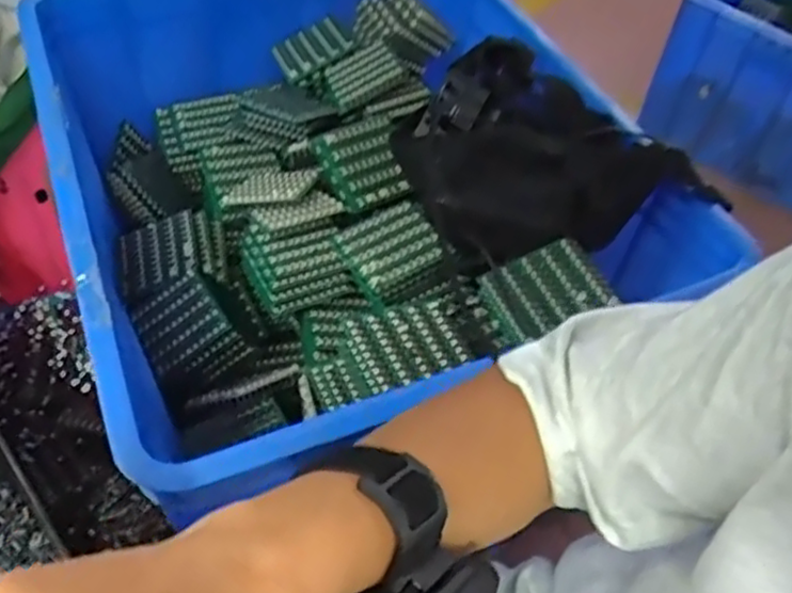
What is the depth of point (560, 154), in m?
0.570
